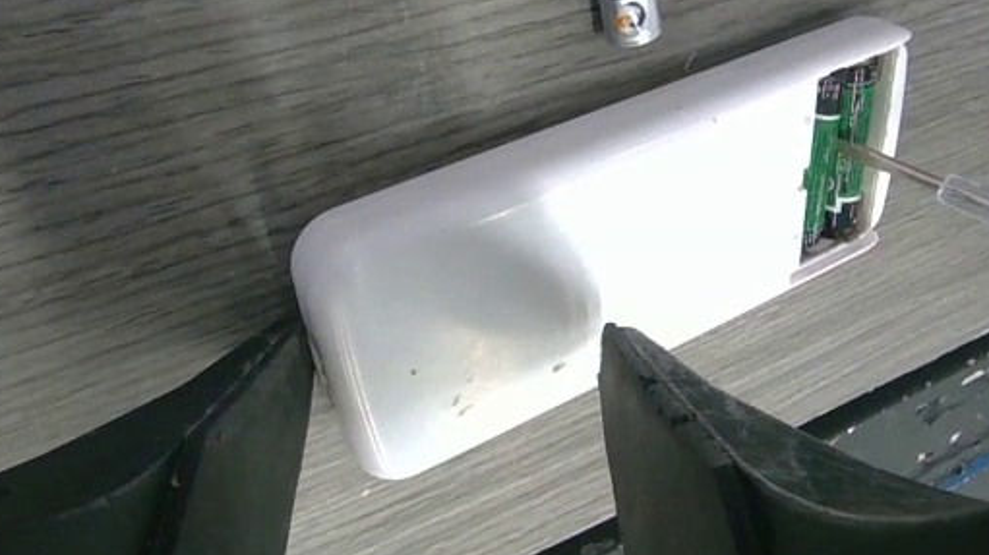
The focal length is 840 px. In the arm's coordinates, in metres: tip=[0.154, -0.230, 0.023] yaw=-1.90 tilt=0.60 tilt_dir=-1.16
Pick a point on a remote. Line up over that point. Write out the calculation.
Remote: at (517, 275)
Going straight down, the gripper lands at: (448, 340)
Error right in the image ≈ 0.010 m
Error up in the image ≈ 0.013 m
Image right, in the arm's axes = (cos(yaw), sin(yaw)) = (cos(-1.90), sin(-1.90)) = (-0.323, -0.946)
Image up, in the arm's axes = (-sin(yaw), cos(yaw)) = (0.946, -0.323)
Move = error right * image right + error up * image up = 0.010 * (-0.323, -0.946) + 0.013 * (0.946, -0.323) = (0.009, -0.014) m
Goal = tip + move = (0.154, -0.230) + (0.009, -0.014) = (0.163, -0.244) m
Distance to move = sqrt(0.009^2 + (-0.014)^2) = 0.017 m
Lined up already (within 0.02 m)? 0.017 < 0.02, so yes
